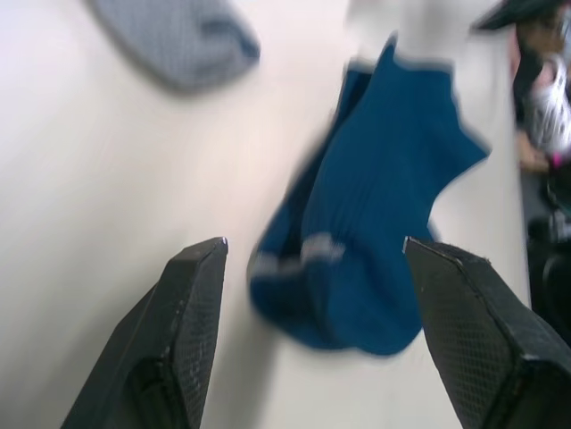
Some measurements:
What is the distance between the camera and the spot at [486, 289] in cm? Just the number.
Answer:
6.6
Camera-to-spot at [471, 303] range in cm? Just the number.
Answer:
6.6
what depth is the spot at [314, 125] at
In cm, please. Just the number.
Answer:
20.5
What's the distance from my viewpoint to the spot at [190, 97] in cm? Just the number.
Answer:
18.2
